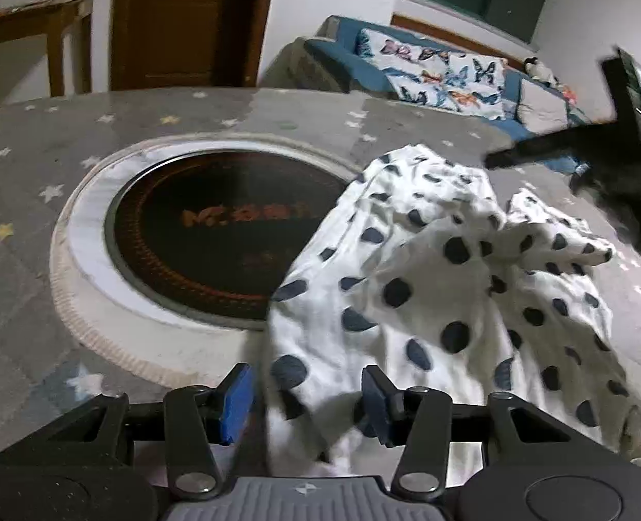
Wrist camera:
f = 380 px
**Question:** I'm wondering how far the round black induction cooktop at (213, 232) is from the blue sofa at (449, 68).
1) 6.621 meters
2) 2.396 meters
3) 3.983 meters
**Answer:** 2)

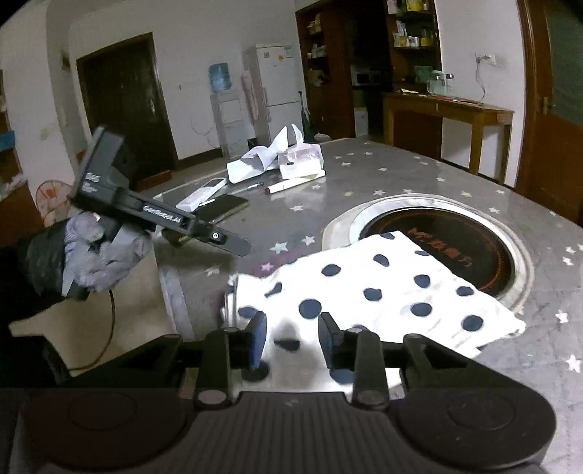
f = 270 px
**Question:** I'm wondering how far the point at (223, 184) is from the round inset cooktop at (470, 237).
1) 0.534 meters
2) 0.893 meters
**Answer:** 1)

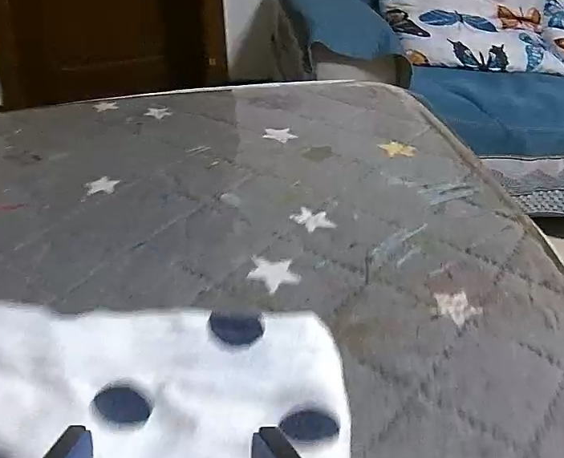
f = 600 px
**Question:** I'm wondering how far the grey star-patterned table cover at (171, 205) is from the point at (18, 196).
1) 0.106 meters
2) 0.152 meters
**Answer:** 1)

